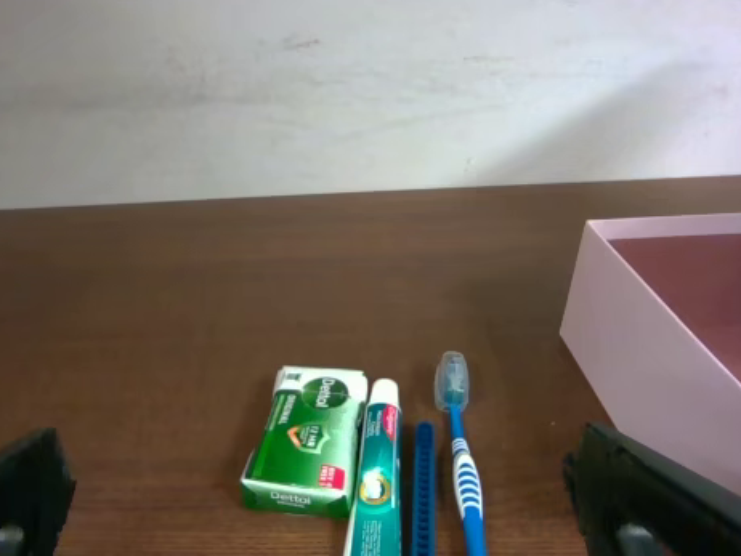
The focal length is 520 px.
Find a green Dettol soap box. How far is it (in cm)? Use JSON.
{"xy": [299, 470], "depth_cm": 26.4}
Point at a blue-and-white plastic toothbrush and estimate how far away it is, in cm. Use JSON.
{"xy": [453, 372], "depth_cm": 32.5}
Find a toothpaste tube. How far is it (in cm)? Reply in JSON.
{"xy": [374, 531], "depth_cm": 24.7}
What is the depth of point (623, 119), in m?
0.579
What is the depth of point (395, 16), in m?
0.530
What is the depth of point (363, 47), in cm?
54.6
